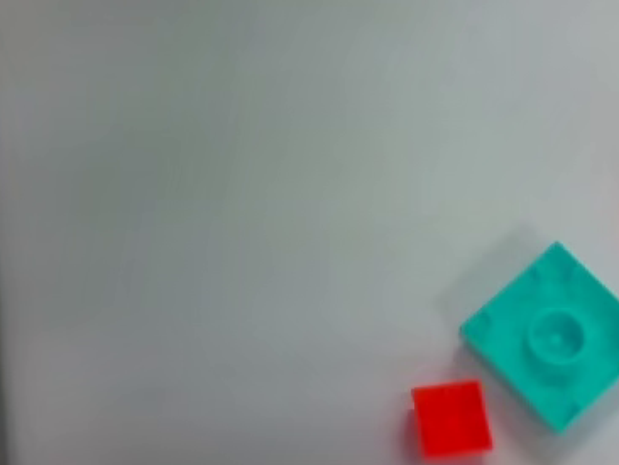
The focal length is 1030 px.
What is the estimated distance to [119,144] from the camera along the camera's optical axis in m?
0.274

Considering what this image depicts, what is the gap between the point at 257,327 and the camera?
25.7cm

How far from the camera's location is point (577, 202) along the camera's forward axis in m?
0.259

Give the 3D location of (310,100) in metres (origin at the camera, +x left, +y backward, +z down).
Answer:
(0.000, -0.273, -0.035)

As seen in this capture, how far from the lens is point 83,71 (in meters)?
0.282

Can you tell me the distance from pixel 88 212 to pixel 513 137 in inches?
4.40

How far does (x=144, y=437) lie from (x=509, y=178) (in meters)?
0.111

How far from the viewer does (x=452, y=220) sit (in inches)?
10.25

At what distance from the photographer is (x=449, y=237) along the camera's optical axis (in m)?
0.259

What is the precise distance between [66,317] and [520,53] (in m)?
0.136

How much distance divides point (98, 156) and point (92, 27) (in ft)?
0.129

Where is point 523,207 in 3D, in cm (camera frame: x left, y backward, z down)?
(-5.3, -26.0, -0.6)

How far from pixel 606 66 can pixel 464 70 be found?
0.035 m

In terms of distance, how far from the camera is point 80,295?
0.864 ft

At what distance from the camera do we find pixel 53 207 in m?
0.271

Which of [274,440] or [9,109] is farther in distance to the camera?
[9,109]

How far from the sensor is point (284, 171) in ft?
0.880

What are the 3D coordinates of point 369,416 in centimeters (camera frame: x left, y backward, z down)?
(-1.4, -24.9, 4.4)

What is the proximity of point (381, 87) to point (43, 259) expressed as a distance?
0.327ft
